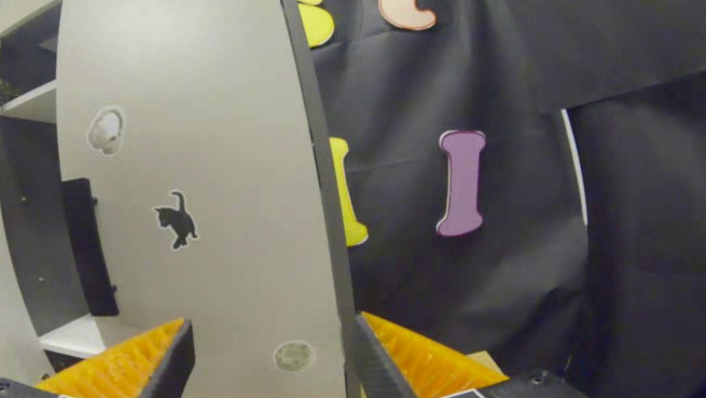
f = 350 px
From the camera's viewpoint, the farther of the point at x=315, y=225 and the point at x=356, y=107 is the point at x=356, y=107.
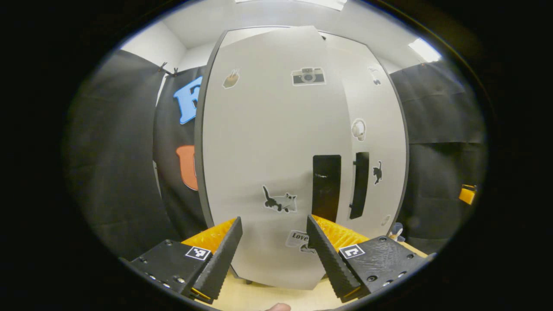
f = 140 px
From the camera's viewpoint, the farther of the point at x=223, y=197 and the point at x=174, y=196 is the point at x=174, y=196.
